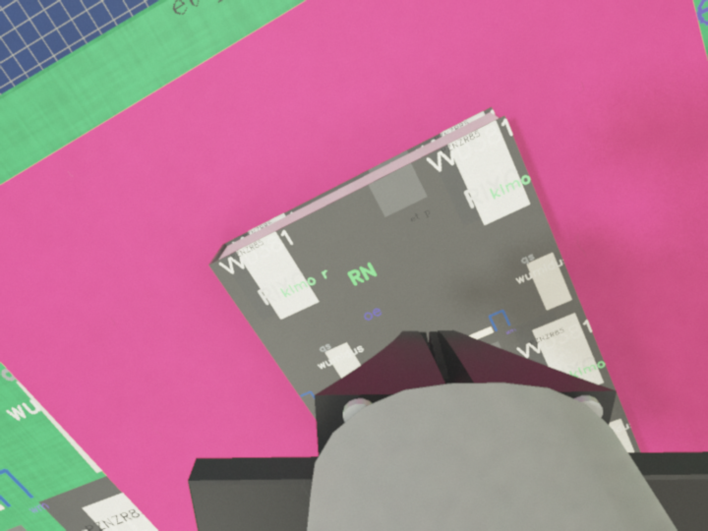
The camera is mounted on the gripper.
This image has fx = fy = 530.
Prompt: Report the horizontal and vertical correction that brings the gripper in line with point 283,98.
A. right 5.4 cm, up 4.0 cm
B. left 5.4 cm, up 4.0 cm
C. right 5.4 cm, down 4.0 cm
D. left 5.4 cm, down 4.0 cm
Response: B.

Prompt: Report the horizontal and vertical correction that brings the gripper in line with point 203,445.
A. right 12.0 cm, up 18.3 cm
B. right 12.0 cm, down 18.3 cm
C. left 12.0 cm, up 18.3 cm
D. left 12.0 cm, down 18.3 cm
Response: D.

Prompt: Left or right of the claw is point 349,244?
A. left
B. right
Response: A.

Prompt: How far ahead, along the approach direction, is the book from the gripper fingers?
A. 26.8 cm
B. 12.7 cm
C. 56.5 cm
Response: B.

